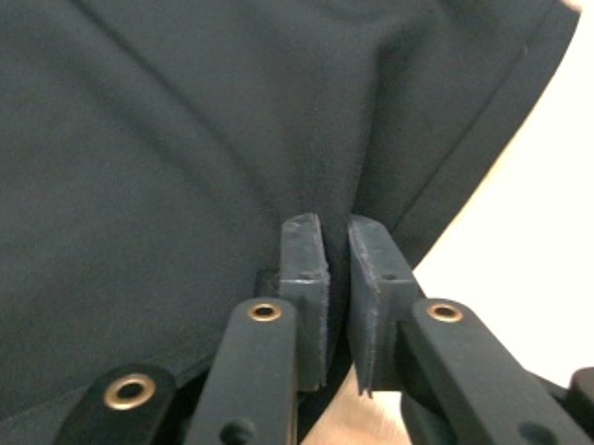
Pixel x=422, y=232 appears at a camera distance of 11.8 cm.
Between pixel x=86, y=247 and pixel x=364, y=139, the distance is 9.2 cm.
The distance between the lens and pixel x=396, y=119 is 13.6 cm.
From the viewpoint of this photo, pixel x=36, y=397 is 11.0 cm away.
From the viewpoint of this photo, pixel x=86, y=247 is 12.4 cm away.
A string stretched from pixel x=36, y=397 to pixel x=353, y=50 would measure 14.3 cm.
